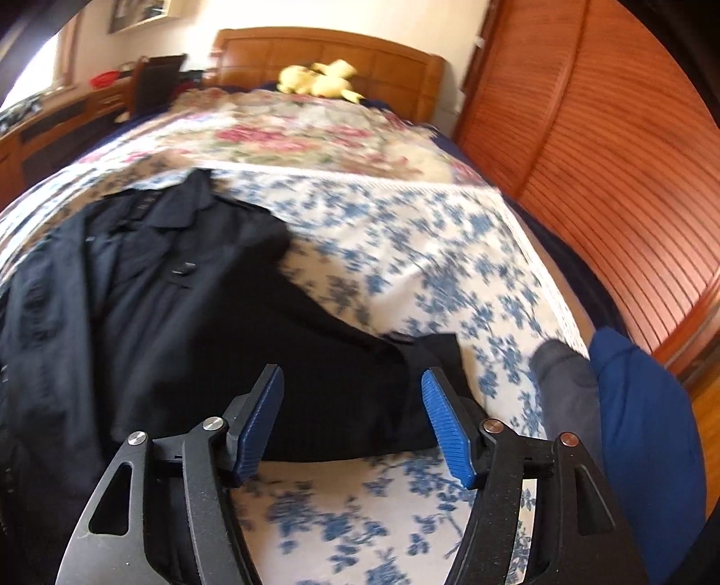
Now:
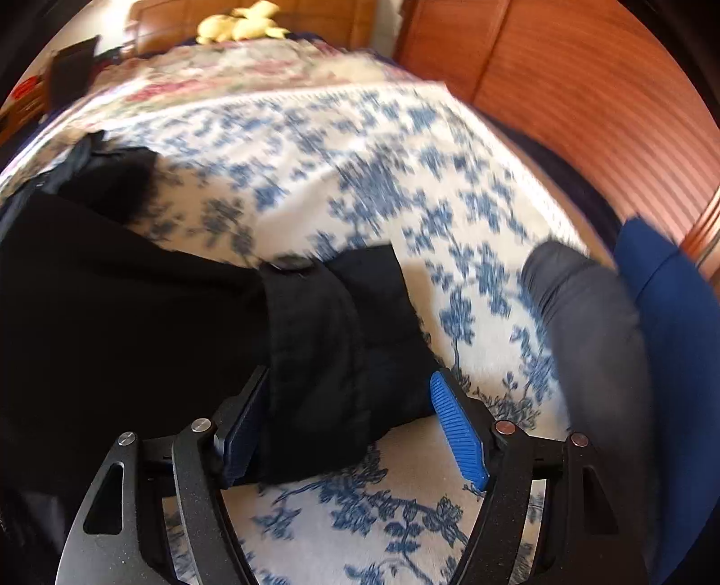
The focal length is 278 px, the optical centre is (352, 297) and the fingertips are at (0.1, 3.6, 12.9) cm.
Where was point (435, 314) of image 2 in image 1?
[476, 378]
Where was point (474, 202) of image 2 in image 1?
[509, 304]
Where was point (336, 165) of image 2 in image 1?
[420, 266]
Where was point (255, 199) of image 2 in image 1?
[367, 284]
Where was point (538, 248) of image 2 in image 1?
[545, 343]
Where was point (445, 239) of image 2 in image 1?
[486, 331]
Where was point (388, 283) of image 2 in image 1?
[454, 358]
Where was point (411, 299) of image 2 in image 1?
[463, 369]
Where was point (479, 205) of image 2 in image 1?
[511, 306]
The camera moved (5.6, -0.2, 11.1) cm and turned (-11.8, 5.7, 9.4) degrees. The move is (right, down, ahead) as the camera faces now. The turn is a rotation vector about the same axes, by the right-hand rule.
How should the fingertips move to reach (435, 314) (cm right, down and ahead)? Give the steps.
In image 1: (476, 378)
Lens distortion: too large to triangulate
Depth by eye ≈ 16.7 cm
Right of the camera ≈ 5.2 cm
Down from the camera ≈ 1.0 cm
From the fingertips = (right, down, depth) − fingertips = (5.2, 1.0, 16.7) − (0.1, 3.6, 12.9) = (5.1, -2.6, 3.8) cm
Between the fingers? no
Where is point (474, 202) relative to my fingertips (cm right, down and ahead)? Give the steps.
In image 1: (509, 304)
Lens distortion: too large to triangulate
Depth by eye ≈ 23.3 cm
Right of the camera ≈ 11.6 cm
Down from the camera ≈ -9.0 cm
From the fingertips = (right, down, depth) − fingertips = (11.6, -9.0, 23.3) − (0.1, 3.6, 12.9) = (11.5, -12.6, 10.4) cm
Between the fingers? no
